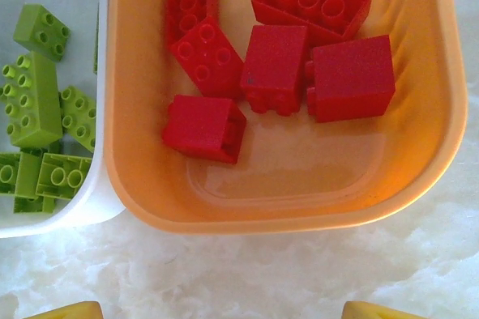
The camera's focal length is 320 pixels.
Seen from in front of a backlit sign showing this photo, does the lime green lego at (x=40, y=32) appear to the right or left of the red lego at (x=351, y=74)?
left
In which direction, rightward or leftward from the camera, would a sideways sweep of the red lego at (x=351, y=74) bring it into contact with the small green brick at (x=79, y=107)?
leftward
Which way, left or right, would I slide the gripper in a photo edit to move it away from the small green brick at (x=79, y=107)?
right
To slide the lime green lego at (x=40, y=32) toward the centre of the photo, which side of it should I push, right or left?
left
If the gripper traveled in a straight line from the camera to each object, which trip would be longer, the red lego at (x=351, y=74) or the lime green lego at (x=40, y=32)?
the lime green lego
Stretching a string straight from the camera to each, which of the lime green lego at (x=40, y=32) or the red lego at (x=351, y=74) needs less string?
the red lego
